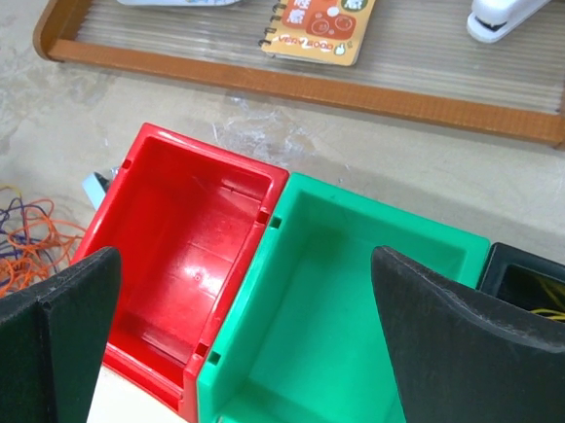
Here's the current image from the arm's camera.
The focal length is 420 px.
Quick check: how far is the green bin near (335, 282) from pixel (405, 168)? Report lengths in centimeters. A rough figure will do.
About 10 centimeters

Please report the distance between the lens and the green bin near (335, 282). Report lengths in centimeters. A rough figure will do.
About 32 centimeters

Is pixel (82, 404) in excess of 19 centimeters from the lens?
No

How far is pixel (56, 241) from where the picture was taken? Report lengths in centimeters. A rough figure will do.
About 38 centimeters

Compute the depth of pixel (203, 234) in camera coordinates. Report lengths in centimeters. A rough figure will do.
About 36 centimeters

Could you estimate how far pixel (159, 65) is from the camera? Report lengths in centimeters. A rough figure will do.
About 39 centimeters

